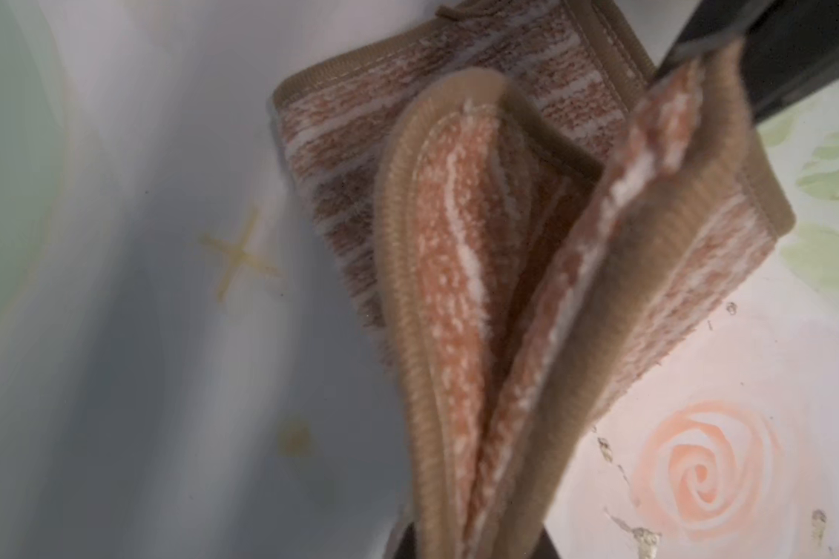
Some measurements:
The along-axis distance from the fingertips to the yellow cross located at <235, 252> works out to 9.0cm.
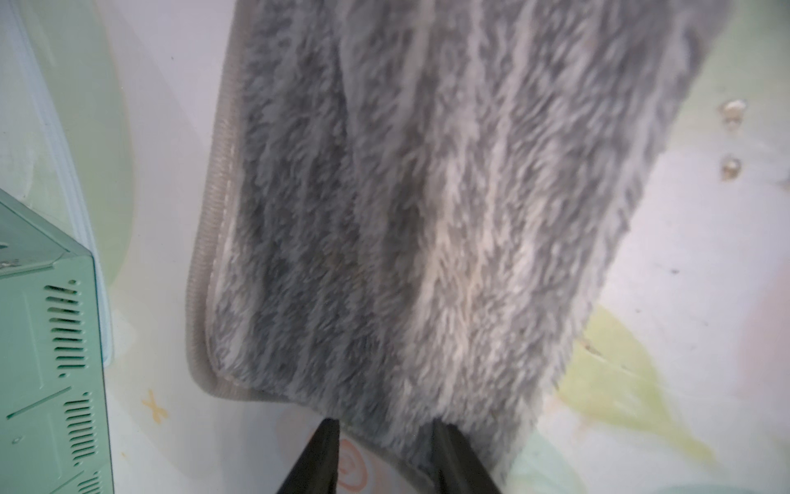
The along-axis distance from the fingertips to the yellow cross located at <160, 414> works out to 4.5cm.
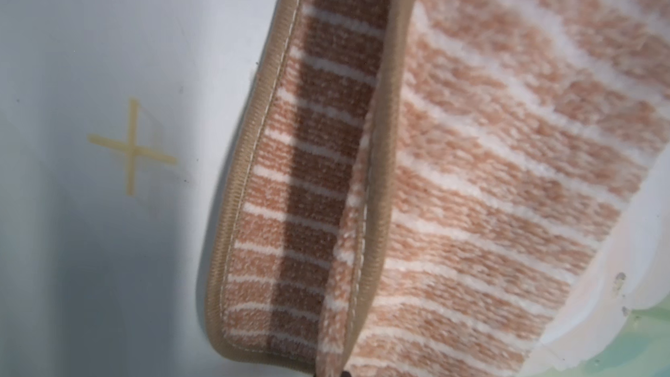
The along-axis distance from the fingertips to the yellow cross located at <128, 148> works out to 3.8cm.
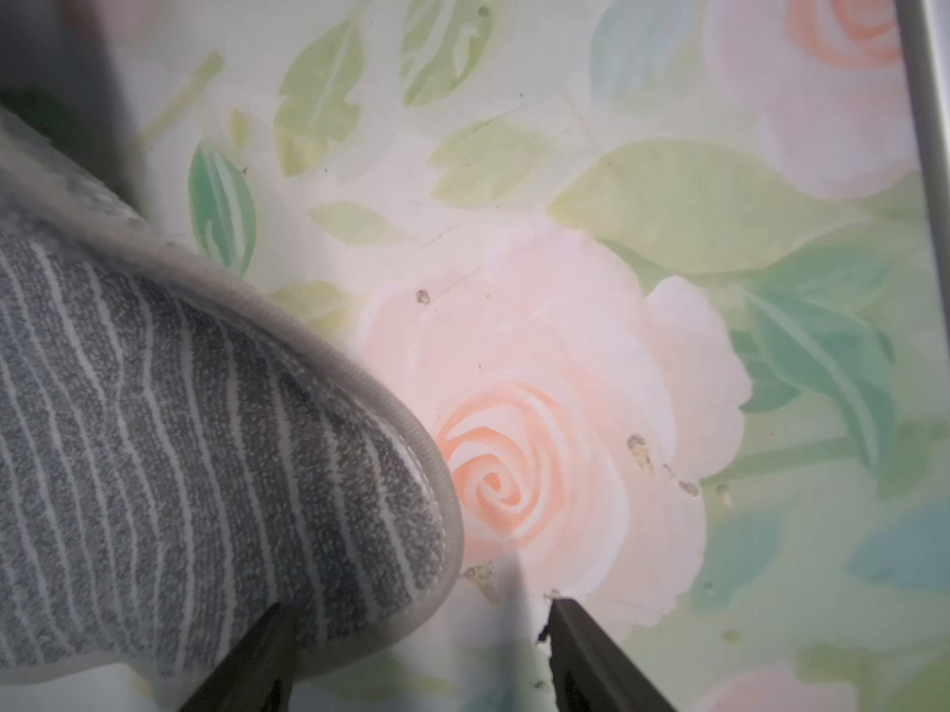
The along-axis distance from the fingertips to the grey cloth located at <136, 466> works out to 2.6cm.
